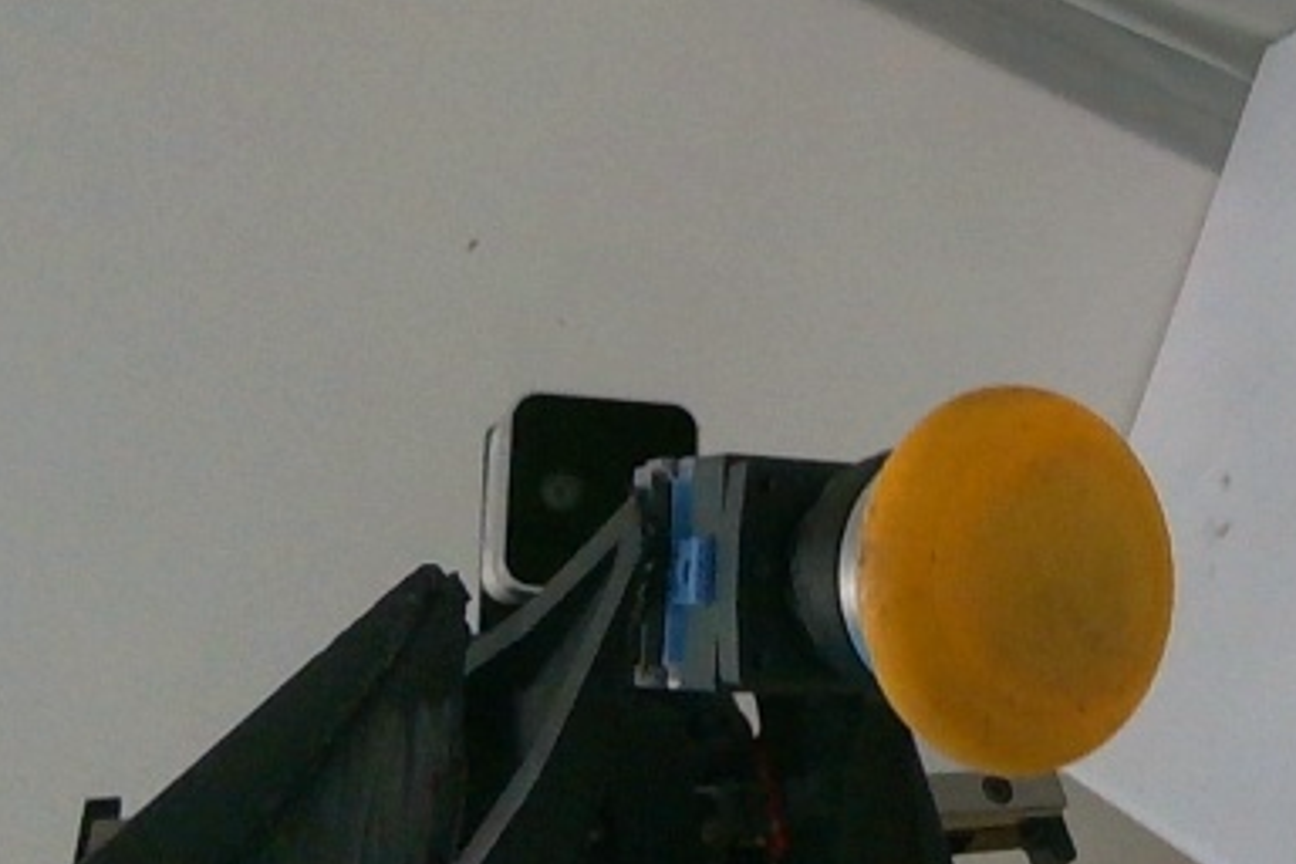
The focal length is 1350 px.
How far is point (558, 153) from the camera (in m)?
0.779
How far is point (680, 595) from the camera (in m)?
0.179
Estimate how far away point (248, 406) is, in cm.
72.7
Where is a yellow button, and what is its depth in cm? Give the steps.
Position in the image: (1017, 582)
Edge pixels: (963, 395), (1064, 763)
Apparent span = sqrt((1064 - 963)^2 + (763 - 395)^2) = 382 px
Real span ≈ 3.5 cm
Depth = focal length * real span / apparent span = 1350 * 3.5 / 382 = 12.4 cm
